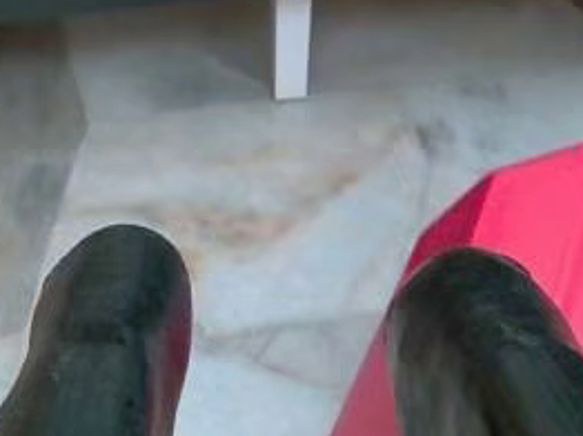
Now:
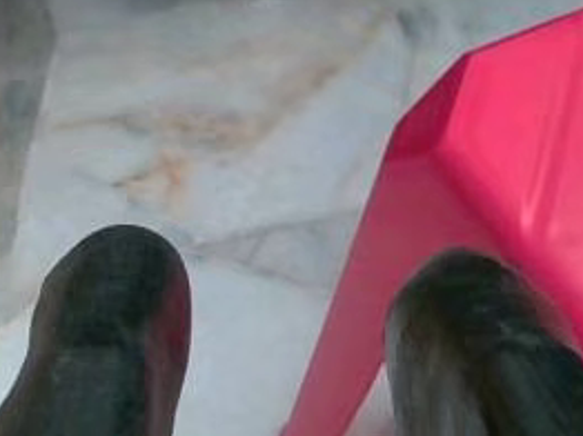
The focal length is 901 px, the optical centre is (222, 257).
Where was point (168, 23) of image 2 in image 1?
[194, 121]
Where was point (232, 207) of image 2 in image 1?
[245, 303]
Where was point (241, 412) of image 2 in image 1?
out of view
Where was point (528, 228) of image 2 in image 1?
hidden
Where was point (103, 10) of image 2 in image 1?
[133, 104]
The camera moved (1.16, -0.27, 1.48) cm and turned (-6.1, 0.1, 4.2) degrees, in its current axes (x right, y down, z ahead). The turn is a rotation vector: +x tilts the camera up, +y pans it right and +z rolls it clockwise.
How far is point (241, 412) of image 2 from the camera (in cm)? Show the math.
Match in image 1: out of view, so can't triangulate
Estimated depth ≈ 74.1 cm
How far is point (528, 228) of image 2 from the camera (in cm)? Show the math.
Match in image 1: hidden, so can't triangulate
Estimated depth ≈ 29.5 cm
